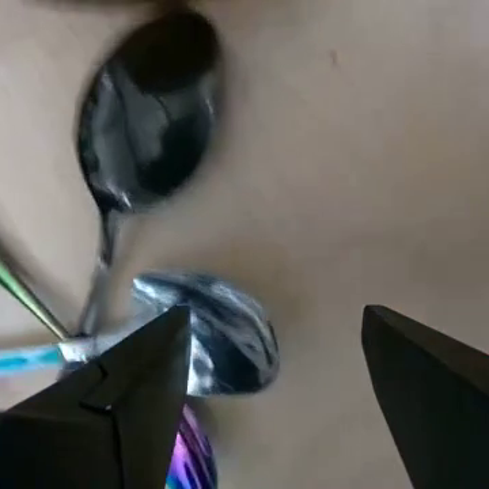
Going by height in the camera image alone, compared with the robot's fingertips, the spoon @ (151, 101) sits higher.
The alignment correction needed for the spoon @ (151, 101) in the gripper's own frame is 1.2 inches to the left and 2.0 inches up.
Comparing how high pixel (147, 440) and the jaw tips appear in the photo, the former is lower.
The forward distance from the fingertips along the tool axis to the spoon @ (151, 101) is 0.6 inches.
